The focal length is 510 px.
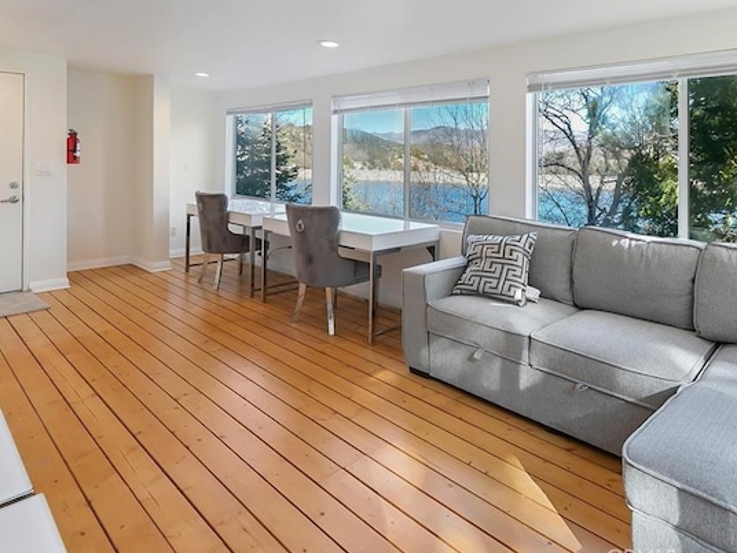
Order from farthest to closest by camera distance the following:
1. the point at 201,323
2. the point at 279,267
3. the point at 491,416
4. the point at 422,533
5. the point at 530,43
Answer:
the point at 279,267 → the point at 201,323 → the point at 530,43 → the point at 491,416 → the point at 422,533

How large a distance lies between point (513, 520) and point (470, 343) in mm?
1070

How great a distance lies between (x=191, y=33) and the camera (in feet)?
12.6

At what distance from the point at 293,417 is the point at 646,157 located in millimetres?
2710

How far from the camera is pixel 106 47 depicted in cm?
449

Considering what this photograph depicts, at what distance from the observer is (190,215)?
593cm

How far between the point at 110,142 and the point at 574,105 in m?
5.23

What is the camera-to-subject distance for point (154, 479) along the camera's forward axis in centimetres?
215

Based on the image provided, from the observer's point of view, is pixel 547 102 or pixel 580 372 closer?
pixel 580 372

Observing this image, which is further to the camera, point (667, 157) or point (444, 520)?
point (667, 157)

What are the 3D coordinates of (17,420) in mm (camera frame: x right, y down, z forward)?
(-1754, 719, 2635)

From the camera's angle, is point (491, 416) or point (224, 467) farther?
point (491, 416)

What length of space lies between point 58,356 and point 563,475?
3.20 metres

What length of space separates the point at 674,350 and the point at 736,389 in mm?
392

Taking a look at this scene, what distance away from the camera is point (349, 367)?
3.33 meters

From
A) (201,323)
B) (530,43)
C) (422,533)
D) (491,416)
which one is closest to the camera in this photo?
(422,533)

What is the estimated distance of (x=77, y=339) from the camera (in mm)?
3841

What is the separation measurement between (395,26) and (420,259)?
1.87 metres

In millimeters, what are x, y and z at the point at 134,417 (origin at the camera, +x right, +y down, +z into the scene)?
(-1196, 721, 2664)

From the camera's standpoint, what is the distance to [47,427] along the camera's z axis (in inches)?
101

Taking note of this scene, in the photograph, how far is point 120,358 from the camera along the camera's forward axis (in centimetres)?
346

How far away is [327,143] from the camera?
5.25 metres

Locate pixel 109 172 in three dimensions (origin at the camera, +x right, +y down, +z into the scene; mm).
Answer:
(-3079, -1237, 6219)
